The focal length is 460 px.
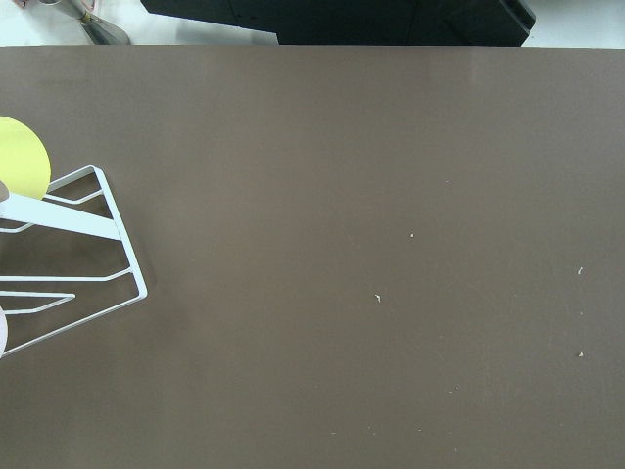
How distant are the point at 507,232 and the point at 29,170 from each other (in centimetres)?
38.7

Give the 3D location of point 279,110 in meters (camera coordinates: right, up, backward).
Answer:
(-0.031, 0.116, -0.426)

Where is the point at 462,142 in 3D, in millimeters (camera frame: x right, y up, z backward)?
(136, 83, -413)

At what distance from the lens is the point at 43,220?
0.30 meters

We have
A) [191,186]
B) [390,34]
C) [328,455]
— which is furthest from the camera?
[390,34]

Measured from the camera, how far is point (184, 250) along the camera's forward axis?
418 millimetres

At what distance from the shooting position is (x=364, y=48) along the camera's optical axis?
0.43 m

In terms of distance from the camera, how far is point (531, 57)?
1.365ft

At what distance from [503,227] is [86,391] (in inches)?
15.79

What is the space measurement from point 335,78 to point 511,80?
6.32 inches

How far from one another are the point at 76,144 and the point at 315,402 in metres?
0.33

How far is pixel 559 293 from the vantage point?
15.55 inches

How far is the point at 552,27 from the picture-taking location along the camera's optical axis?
0.52 m

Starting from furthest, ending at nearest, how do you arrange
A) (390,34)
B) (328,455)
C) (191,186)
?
(390,34) > (191,186) > (328,455)

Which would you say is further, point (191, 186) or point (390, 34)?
point (390, 34)

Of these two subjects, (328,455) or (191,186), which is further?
(191,186)

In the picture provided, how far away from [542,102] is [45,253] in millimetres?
477

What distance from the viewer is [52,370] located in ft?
1.36

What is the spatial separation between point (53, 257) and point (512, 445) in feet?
1.45

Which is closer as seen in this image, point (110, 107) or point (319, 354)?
point (319, 354)

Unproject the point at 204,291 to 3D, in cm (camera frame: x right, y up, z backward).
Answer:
(-9.8, -5.2, -41.3)

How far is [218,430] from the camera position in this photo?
400 mm

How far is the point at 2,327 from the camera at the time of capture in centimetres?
34.0
